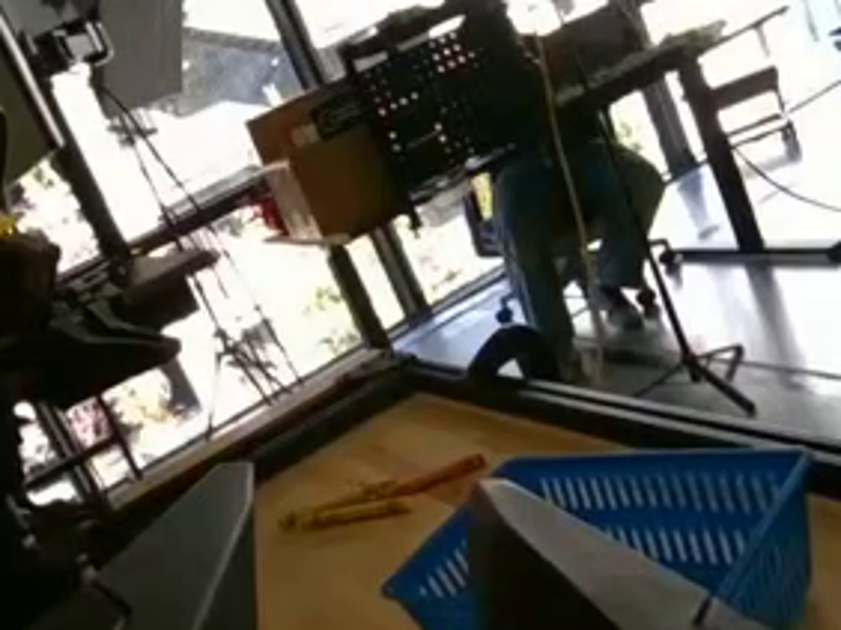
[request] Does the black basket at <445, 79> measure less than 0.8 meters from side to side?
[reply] Yes
